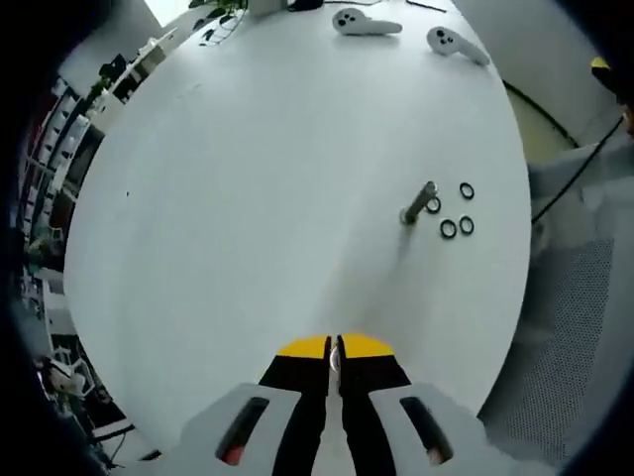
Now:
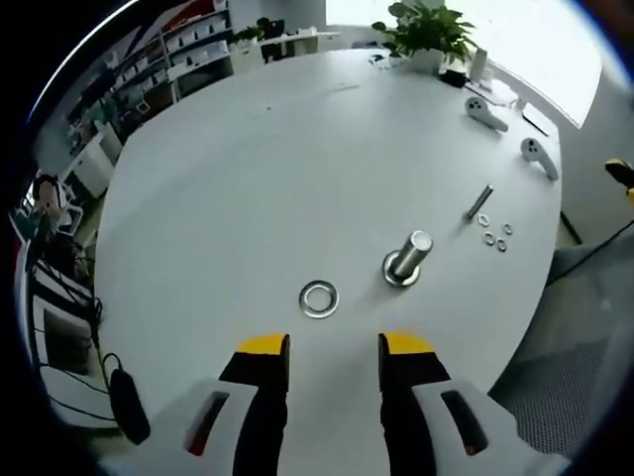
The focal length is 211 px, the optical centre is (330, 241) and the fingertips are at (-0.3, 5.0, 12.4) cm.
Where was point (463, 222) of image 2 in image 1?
[406, 227]
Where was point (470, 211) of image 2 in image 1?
[410, 212]
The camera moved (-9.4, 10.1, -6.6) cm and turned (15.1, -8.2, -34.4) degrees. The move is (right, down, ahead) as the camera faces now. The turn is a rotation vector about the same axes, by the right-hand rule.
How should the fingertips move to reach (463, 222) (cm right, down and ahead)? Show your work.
Match in image 1: (406, 227)
Lens distortion: noticeable, but triangulation still works here
With the camera's turn undone = (406, 227) rotated by (-15.1, 8.2, 34.4) degrees = (422, 342)
Shift in y = 342 - 222 = 120 px
Pixels from centre = 342 - 241 = 101 px
Depth = (focal length * move down - pixels from centre * move ahead) / shift = (211 * 10.1 - 101 * (-6.6)) / 120 = (2131.1 - (-666.6)) / 120 = 2797.7 / 120 = 23.3 cm
Right of the camera ≈ 17.1 cm
Down from the camera ≈ -2.5 cm
From the fingertips = (right, down, depth) - fingertips = (17.1, -2.5, 23.3) - (-0.3, 5.0, 12.4) = (17.4, -7.5, 10.9) cm
Between the fingers? no
